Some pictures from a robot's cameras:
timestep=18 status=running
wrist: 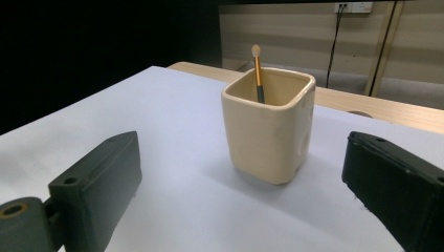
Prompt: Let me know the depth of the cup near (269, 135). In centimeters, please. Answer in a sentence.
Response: The distance from the camera to the cup near (269, 135) is 22.1 centimetres.

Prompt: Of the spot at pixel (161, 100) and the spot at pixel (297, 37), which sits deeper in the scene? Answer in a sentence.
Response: In terms of distance to the camera, between the spot at pixel (161, 100) and the spot at pixel (297, 37) the larger belongs to the spot at pixel (297, 37).

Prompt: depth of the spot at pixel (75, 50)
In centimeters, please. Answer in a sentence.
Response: Measured from the camera, the spot at pixel (75, 50) is 93.6 centimetres away.

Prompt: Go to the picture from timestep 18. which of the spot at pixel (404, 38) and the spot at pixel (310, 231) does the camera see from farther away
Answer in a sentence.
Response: Of the spot at pixel (404, 38) and the spot at pixel (310, 231), the more distant from the viewpoint is the spot at pixel (404, 38).

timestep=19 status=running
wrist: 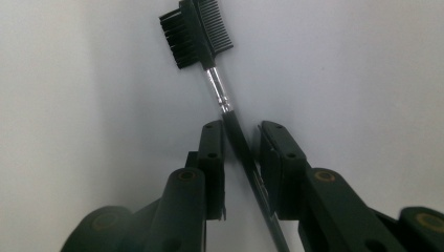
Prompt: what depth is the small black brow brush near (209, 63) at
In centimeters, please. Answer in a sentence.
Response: The camera sees the small black brow brush near (209, 63) at a depth of 9.7 centimetres.

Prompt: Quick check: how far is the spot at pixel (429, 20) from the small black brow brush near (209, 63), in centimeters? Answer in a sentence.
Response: The segment joining the spot at pixel (429, 20) and the small black brow brush near (209, 63) has a length of 9.2 centimetres.

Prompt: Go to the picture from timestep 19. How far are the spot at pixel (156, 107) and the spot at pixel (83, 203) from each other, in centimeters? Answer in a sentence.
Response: From the spot at pixel (156, 107) to the spot at pixel (83, 203) it is 6.8 centimetres.

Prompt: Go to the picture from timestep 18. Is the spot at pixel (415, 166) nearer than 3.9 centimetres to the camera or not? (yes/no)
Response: No.

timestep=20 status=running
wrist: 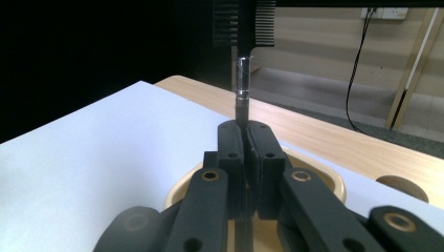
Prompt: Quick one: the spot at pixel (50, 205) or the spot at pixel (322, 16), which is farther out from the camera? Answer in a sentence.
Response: Checking the spot at pixel (322, 16) against the spot at pixel (50, 205), the farther from the camera turns out to be the spot at pixel (322, 16).

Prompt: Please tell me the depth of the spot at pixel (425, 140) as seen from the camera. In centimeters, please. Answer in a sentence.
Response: Along the camera's viewing axis, the spot at pixel (425, 140) is 118.6 centimetres out.

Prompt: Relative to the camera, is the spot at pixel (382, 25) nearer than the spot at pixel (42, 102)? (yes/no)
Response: No.

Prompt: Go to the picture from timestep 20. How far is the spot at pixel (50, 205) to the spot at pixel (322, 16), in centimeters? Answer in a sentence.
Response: A string stretched from the spot at pixel (50, 205) to the spot at pixel (322, 16) would measure 135.1 centimetres.

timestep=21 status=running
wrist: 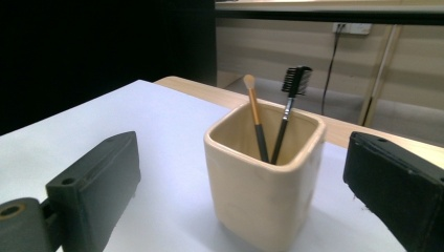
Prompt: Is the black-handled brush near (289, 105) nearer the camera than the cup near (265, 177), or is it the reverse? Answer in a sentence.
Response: Looking at the black-handled brush near (289, 105) and the cup near (265, 177), the camera sits closer to the cup.

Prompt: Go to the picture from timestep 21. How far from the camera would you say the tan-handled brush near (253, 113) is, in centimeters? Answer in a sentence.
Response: Relative to the camera, the tan-handled brush near (253, 113) sits at a depth of 22.0 centimetres.

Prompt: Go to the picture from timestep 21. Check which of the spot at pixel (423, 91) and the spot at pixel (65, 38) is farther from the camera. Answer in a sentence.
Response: Of the two, the spot at pixel (423, 91) and the spot at pixel (65, 38), the farther is the spot at pixel (423, 91).

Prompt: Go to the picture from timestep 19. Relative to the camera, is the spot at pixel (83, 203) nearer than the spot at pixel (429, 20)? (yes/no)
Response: No.

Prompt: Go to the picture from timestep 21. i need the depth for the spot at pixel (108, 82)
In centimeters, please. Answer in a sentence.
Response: The spot at pixel (108, 82) appears at a camera distance of 108.0 centimetres.

